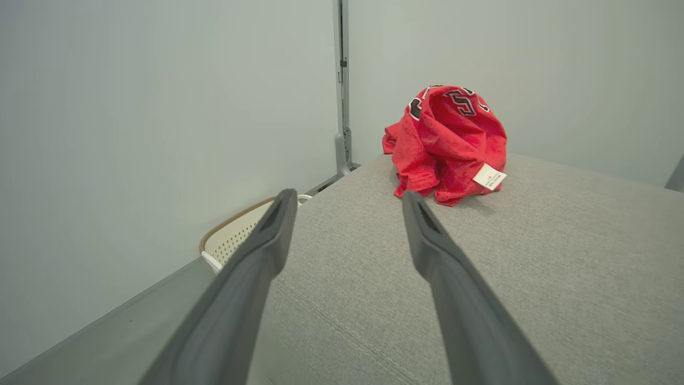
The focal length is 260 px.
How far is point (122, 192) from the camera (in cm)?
49.7
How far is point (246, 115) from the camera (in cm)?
66.0
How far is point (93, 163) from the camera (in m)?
0.450
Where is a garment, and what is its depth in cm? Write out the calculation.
Location: (445, 139)
Edges: (441, 204), (447, 86)
Span in pixels = √((447 − 441)² + (204 − 86)²) = 118 px
Real span ≈ 16.7 cm
Depth = focal length × real span ÷ span in pixels = 260 × 16.7 ÷ 118 = 36.8 cm
